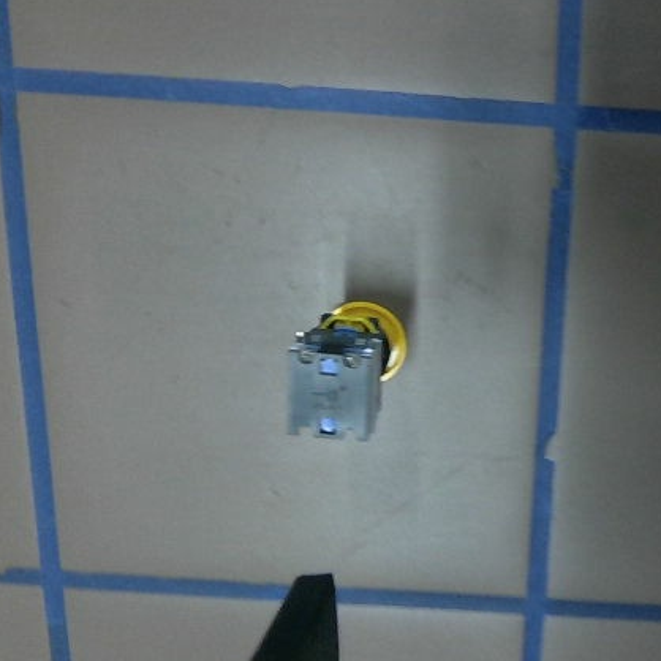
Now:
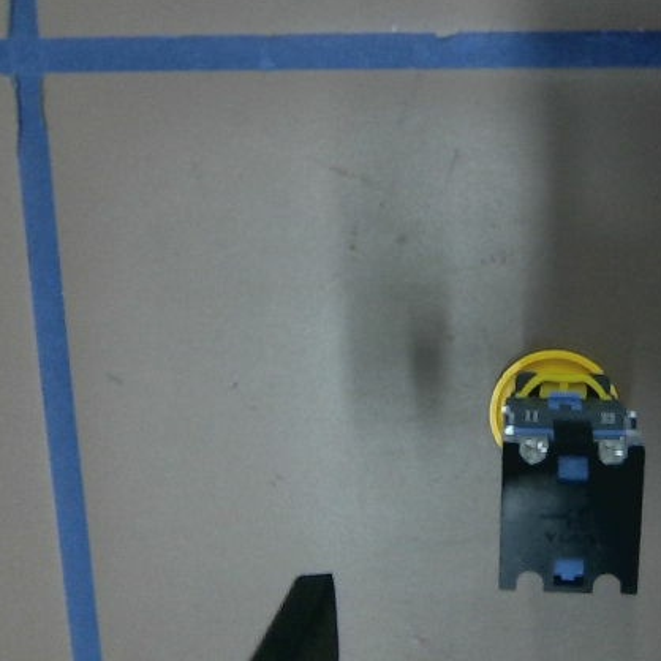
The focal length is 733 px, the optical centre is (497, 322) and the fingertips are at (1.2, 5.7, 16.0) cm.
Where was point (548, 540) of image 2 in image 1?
[315, 408]
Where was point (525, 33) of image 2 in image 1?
[344, 90]
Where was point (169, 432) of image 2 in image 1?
[103, 343]
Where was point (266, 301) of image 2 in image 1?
[170, 257]
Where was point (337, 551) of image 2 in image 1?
[218, 428]
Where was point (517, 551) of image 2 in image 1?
[297, 413]
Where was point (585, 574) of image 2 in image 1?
[338, 428]
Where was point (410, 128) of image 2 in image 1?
[267, 147]
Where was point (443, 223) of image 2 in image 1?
[289, 212]
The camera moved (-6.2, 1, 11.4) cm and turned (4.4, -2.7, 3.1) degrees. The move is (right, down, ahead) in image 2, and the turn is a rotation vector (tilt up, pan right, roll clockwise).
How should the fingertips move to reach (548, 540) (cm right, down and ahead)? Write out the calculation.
In image 1: (315, 408)
Lens distortion: small
Without the rotation = (315, 408) rotated by (-4.4, 2.7, -3.1) degrees = (356, 473)
Parallax in x = 356 - 548 = -192 px
Pixels from centre = 356 - 497 = -141 px
Depth = (focal length × move right - pixels from centre × move ahead) / parallax = (733 × (-6.2) - (-141) × 11.4) / (-192) = (-4544.6 - (-1607.4)) / (-192) = -2937.2 / (-192) = 15.3 cm
Right of the camera = (x - centre x) × depth / focal length = (548 - 497) × 15.3 / 733 = 1.1 cm
Down from the camera = (y - centre y) × depth / focal length = (540 - 322) × 15.3 / 733 = 4.6 cm
From the fingertips = (right, down, depth) - fingertips = (1.1, 4.6, 15.3) - (1.2, 5.7, 16.0) = (-0.1, -1.1, -0.7) cm
Between the fingers? maybe
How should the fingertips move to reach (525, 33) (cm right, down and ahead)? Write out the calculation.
In image 1: (344, 90)
Lens distortion: small
Without the rotation = (344, 90) rotated by (-4.4, 2.7, -3.1) degrees = (372, 160)
Parallax in x = 372 - 525 = -153 px
Pixels from centre = 372 - 497 = -125 px
Depth = (focal length × move right - pixels from centre × move ahead) / parallax = (733 × (-6.2) - (-125) × 11.4) / (-153) = (-4544.6 - (-1425)) / (-153) = -3119.6 / (-153) = 20.4 cm
Right of the camera = (x - centre x) × depth / focal length = (525 - 497) × 20.4 / 733 = 0.8 cm
Down from the camera = (y - centre y) × depth / focal length = (33 - 322) × 20.4 / 733 = -8.0 cm
From the fingertips = (right, down, depth) - fingertips = (0.8, -8.0, 20.4) - (1.2, 5.7, 16.0) = (-0.4, -13.7, 4.4) cm
Between the fingers? no
